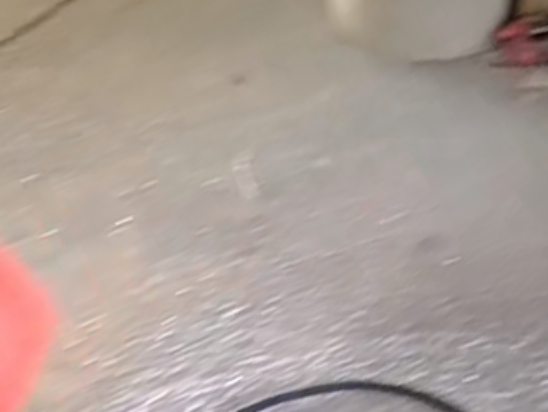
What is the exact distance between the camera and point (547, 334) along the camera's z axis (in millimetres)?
667

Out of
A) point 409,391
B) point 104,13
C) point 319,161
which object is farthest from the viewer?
point 104,13

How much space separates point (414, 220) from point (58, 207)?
273 millimetres

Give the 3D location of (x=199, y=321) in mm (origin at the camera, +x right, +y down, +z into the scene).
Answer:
(-51, 81, 685)

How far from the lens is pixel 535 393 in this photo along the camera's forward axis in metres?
0.634

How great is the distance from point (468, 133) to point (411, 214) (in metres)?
0.097

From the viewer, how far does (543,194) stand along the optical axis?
747 mm

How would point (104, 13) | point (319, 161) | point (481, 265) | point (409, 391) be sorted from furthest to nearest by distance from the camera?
1. point (104, 13)
2. point (319, 161)
3. point (481, 265)
4. point (409, 391)

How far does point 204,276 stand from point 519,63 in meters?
0.362

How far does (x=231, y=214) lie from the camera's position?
29.66 inches

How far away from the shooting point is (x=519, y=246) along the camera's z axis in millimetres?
714

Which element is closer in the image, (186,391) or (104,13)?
(186,391)

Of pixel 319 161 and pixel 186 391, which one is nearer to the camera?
pixel 186 391

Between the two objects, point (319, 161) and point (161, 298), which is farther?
point (319, 161)

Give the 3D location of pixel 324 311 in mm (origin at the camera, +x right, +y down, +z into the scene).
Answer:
(37, 76, 689)

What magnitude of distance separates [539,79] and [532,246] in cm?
19.5

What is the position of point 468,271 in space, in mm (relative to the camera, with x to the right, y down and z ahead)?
(145, 49, 701)

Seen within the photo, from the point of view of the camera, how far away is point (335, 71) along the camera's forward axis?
85.5 cm

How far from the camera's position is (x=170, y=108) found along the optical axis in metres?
0.836

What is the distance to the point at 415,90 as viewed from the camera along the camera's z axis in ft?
2.697

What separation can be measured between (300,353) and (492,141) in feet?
0.807

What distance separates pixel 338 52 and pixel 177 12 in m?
0.171

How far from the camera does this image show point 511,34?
85.2cm
